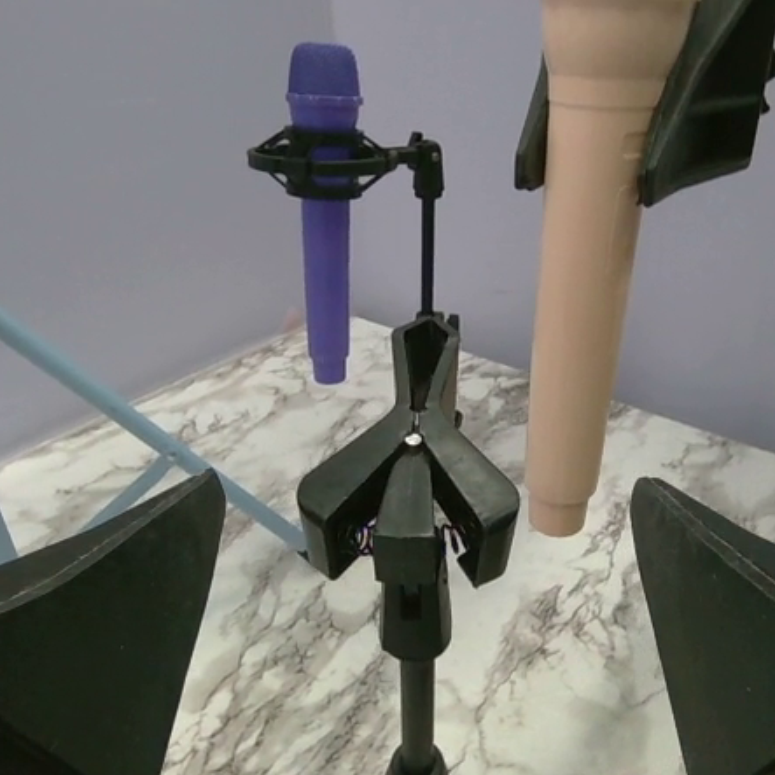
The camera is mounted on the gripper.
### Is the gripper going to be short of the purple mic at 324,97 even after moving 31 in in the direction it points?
no

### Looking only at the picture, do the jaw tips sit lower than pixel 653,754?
no

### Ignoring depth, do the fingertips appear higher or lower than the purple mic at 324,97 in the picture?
lower

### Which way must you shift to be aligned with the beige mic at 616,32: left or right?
right

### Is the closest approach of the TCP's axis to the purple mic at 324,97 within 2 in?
no

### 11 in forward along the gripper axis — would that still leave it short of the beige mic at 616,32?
no

